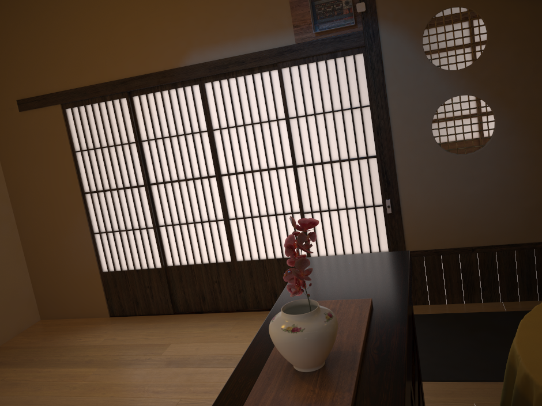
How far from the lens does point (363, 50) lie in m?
3.68

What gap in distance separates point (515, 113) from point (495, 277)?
1194 mm

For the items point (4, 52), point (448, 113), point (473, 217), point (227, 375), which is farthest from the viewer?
point (448, 113)

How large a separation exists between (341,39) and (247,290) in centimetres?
219

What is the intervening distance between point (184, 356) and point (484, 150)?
2.62 m

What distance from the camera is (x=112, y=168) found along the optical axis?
4452mm

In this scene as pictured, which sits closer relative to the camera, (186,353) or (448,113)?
(186,353)

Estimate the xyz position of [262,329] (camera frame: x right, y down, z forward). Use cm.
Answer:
(-3, 43, 173)

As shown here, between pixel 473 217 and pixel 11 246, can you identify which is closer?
pixel 473 217

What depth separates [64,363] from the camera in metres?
3.99

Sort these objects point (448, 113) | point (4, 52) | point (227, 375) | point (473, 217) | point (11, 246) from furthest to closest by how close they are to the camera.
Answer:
point (448, 113)
point (11, 246)
point (4, 52)
point (473, 217)
point (227, 375)

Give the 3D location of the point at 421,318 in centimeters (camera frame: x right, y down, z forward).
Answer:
(110, 84, 376)

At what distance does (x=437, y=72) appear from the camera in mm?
3566

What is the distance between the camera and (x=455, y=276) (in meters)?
3.86

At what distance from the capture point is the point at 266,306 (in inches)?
173

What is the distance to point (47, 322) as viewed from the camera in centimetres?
494

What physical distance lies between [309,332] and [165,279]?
343 centimetres

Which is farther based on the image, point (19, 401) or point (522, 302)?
point (522, 302)

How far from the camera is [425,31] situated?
44.4ft

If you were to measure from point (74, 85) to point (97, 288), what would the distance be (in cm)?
186

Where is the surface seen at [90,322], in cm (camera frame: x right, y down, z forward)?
(-167, 111, 474)

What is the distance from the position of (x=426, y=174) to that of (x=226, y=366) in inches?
77.8

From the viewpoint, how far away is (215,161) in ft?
13.8
